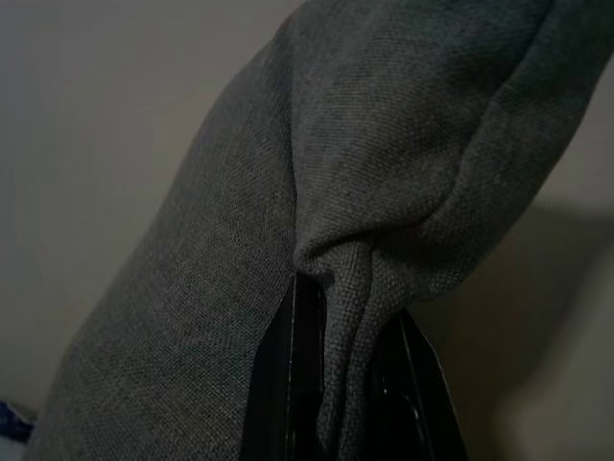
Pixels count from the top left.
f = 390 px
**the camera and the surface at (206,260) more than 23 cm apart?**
no

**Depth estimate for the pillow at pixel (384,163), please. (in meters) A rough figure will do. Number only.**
0.07

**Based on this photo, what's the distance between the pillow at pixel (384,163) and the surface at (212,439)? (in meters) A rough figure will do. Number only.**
0.08

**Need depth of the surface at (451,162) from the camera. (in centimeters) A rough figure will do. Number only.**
7

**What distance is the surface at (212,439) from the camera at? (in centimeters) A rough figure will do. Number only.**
9

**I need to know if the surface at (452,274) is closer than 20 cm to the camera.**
yes

